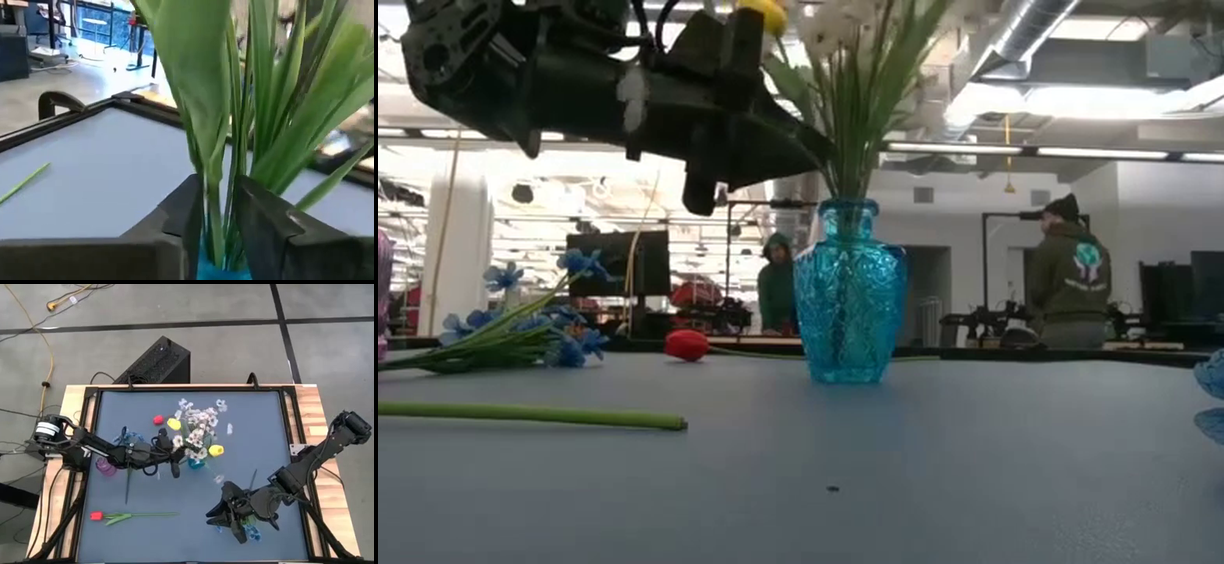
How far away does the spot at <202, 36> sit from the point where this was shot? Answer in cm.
8.0 centimetres
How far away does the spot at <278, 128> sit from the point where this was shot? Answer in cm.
10.2 centimetres
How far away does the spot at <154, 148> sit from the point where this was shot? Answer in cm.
46.8 centimetres
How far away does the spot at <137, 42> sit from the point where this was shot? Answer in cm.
430.3 centimetres
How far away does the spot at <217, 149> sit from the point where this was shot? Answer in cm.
9.9 centimetres
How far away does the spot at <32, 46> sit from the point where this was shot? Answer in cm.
359.2 centimetres
